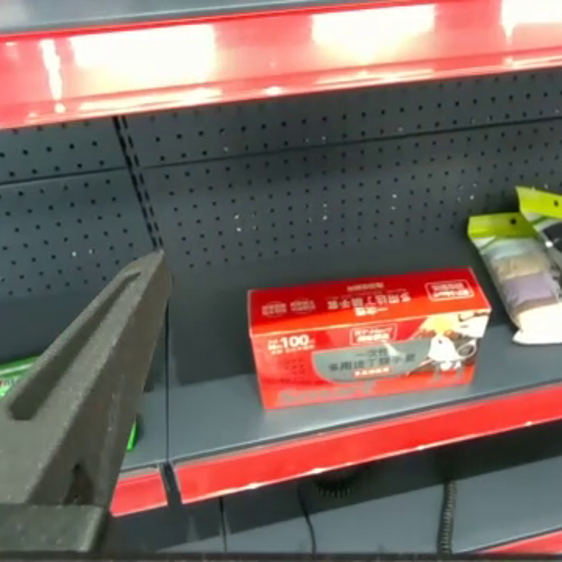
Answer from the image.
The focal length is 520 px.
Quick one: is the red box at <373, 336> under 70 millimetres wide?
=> no
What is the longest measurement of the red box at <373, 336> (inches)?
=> around 9.2 inches
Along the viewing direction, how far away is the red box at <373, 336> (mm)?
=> around 511 millimetres
